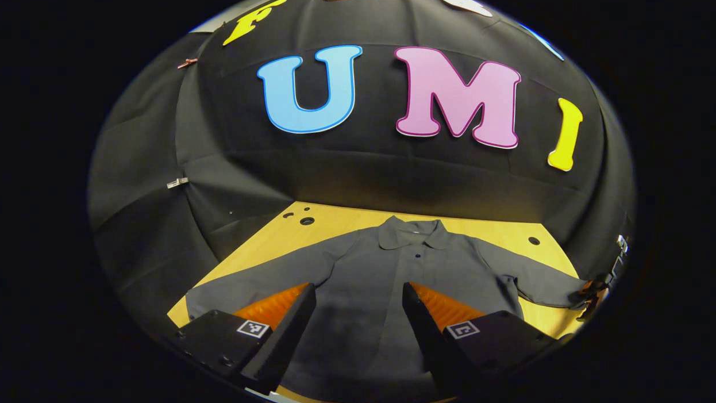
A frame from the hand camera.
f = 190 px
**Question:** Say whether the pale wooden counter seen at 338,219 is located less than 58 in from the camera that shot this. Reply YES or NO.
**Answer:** YES

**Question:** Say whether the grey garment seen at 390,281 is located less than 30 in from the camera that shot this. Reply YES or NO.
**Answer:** YES

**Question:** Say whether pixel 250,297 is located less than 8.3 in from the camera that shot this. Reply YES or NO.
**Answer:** NO

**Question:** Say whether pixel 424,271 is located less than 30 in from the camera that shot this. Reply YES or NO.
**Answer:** YES

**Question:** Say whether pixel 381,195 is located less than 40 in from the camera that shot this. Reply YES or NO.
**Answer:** YES

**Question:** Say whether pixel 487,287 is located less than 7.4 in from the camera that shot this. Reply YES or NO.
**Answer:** NO

